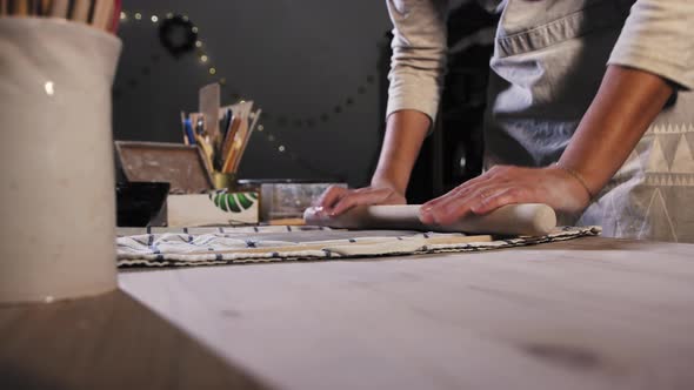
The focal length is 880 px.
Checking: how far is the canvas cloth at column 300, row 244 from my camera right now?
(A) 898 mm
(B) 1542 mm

A

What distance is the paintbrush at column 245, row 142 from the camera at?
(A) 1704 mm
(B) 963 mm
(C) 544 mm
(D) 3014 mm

A

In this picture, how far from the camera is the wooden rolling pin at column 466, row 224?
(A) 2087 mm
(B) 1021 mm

B

